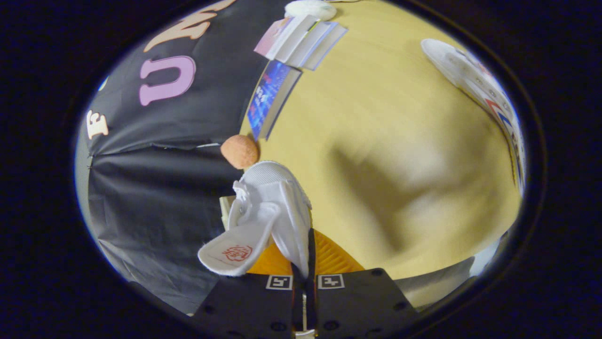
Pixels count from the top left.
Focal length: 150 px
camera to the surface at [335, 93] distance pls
258 millimetres

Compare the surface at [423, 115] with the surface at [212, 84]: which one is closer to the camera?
the surface at [423, 115]

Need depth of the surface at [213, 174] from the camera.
822 millimetres

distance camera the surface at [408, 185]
192 millimetres

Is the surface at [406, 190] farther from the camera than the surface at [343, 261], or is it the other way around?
the surface at [406, 190]

